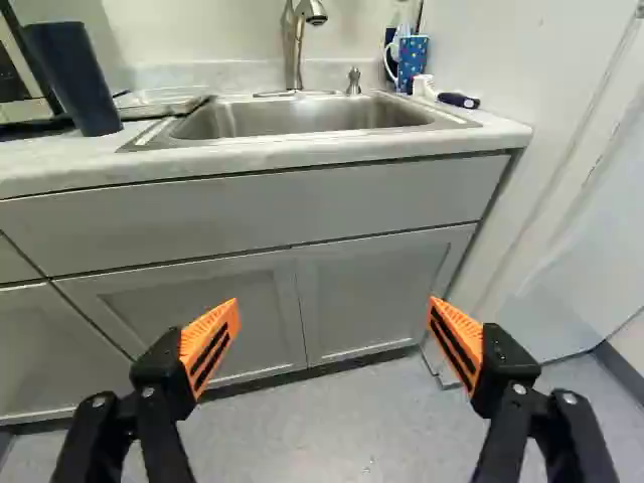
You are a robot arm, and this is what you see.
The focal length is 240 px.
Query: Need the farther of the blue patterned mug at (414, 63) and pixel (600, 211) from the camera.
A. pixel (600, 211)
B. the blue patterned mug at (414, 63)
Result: B. the blue patterned mug at (414, 63)
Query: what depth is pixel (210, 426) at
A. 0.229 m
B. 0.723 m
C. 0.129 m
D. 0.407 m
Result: B. 0.723 m
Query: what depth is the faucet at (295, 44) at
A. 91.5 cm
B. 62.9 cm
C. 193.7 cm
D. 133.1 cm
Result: B. 62.9 cm
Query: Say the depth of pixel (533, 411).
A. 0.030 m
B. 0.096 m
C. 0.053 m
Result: B. 0.096 m
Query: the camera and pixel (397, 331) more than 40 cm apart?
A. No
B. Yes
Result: B. Yes
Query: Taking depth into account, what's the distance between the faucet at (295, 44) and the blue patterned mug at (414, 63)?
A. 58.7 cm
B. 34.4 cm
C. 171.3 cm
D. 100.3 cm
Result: B. 34.4 cm
